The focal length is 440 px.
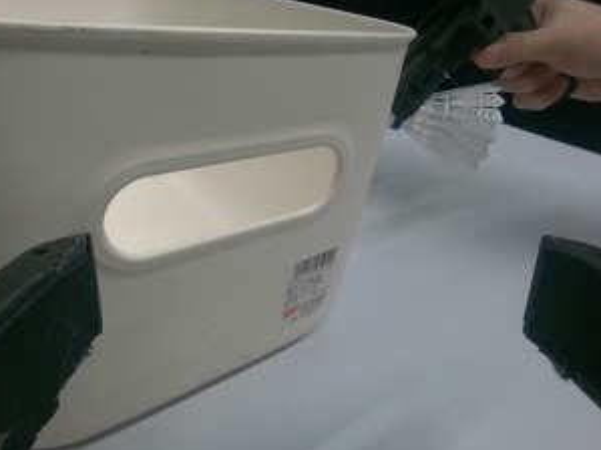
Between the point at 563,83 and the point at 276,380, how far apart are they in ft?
0.974

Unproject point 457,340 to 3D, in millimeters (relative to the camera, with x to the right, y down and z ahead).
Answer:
(91, 68, 261)

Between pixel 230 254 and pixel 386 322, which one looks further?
pixel 386 322

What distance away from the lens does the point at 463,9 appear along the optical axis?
305 mm

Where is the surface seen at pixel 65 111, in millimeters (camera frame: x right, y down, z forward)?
(-60, -29, 107)

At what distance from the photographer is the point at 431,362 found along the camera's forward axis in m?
0.243

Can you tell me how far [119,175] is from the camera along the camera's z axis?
0.124 metres

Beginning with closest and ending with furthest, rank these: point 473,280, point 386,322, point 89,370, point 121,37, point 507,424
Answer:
point 121,37 < point 89,370 < point 507,424 < point 386,322 < point 473,280

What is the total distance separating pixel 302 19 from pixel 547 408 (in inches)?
9.38

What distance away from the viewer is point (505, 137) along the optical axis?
645 mm

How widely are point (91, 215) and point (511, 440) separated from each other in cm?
20.7

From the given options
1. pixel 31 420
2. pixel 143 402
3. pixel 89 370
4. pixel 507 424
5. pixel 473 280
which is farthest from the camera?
pixel 473 280

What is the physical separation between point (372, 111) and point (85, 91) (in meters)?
0.114

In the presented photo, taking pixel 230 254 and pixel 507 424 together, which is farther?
pixel 507 424

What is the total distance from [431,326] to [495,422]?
65 millimetres

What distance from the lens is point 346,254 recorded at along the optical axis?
22.3 cm

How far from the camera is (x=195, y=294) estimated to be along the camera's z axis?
0.167 metres

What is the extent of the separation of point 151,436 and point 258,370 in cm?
5.9

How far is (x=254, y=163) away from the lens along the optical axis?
0.284 meters

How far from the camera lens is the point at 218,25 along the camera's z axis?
0.935ft

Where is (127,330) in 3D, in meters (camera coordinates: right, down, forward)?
(-0.063, 0.038, 0.154)

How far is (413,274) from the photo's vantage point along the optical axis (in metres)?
0.314

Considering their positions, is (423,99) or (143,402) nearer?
(143,402)
